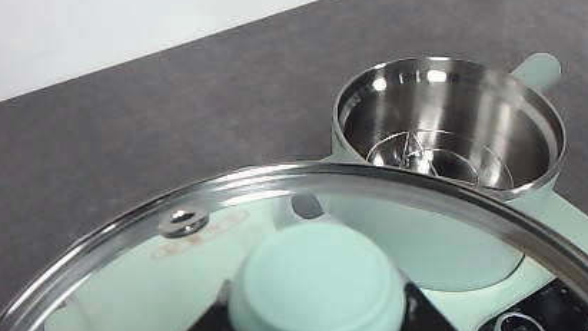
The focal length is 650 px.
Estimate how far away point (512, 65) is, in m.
0.758
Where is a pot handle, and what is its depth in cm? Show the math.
Position in the image: (541, 70)
Opposite edges: (526, 59), (553, 85)
Apparent size = √((553 - 526)² + (85 - 59)²) = 37 px
Real size ≈ 3.0 cm
Distance = focal length · real size / apparent size = 650 · 3.0 / 37 = 52.7 cm
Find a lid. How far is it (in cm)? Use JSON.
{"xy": [261, 245], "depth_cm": 11.8}
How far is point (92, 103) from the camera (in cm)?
69.2
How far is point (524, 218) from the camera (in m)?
0.180
